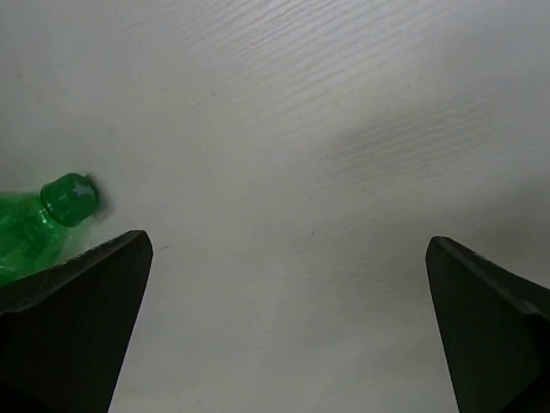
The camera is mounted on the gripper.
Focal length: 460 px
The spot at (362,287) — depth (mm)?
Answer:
It's about 272 mm away.
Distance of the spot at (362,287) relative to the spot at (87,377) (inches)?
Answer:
They're about 7.3 in apart.
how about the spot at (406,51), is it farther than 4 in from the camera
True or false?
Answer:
True
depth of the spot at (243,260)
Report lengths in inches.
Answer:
Its depth is about 11.6 in.
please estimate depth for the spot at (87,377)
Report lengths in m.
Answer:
Estimated at 0.113 m.
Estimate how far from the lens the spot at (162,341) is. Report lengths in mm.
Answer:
Looks like 337 mm.
